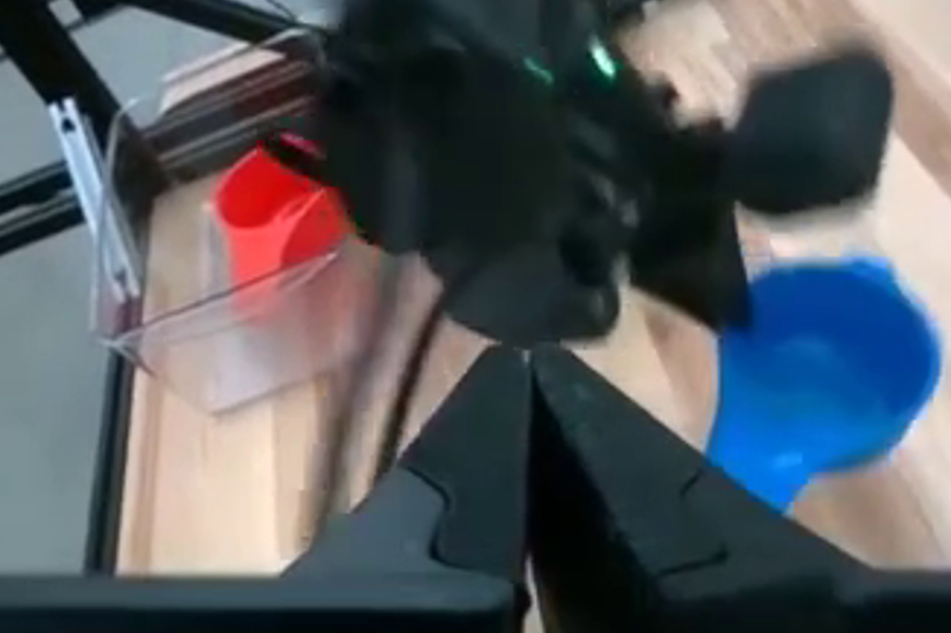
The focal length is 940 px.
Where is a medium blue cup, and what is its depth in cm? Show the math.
Pixel: (832, 369)
Edges: (752, 329), (901, 438)
Apparent span = √((901 - 752)² + (438 - 329)²) = 185 px
Real span ≈ 6.8 cm
Depth = focal length · real span / apparent span = 940 · 6.8 / 185 = 34.6 cm
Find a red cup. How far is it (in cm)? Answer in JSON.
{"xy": [281, 211], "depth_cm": 61.1}
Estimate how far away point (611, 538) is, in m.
0.07
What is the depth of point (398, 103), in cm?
22.5
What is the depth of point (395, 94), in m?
0.22
